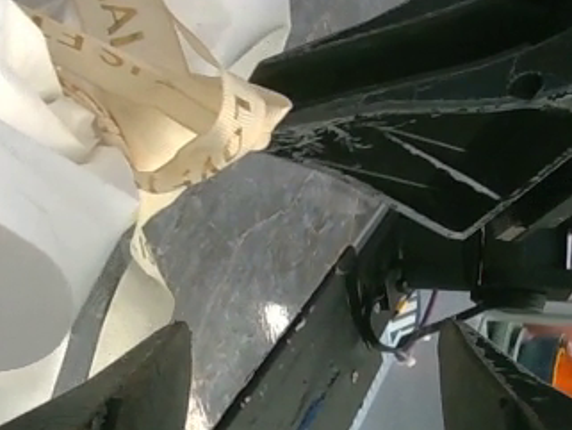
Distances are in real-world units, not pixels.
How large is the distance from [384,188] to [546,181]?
0.053m

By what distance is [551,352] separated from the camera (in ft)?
3.218

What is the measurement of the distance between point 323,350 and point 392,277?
0.110 metres

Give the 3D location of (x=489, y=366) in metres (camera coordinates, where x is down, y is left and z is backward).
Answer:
(0.024, -0.032, -0.107)

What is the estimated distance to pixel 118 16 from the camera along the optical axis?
0.182 m

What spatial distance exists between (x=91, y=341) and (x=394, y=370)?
1.226 feet

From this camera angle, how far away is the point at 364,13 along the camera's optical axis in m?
0.531

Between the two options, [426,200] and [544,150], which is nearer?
[544,150]

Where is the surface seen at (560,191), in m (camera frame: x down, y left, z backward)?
(-0.007, -0.088, -0.219)

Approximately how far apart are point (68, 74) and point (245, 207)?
0.214 metres

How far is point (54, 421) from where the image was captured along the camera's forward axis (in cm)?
9.0

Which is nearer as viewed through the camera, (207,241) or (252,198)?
(207,241)

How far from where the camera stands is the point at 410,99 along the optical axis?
197 mm

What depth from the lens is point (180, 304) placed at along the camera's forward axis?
0.325m

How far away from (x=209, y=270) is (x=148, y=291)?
1.92 inches

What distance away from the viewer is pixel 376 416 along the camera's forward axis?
0.559 m

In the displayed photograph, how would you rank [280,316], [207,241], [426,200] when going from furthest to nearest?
[280,316] → [207,241] → [426,200]

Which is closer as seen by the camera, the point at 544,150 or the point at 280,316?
the point at 544,150

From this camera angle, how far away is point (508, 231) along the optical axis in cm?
23.6

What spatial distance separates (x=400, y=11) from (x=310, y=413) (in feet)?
0.979

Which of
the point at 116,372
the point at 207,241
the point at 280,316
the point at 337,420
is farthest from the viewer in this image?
the point at 337,420

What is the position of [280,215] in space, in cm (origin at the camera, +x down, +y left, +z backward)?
(0.0, 0.3, -41.3)

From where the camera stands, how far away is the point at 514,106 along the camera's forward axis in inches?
7.41
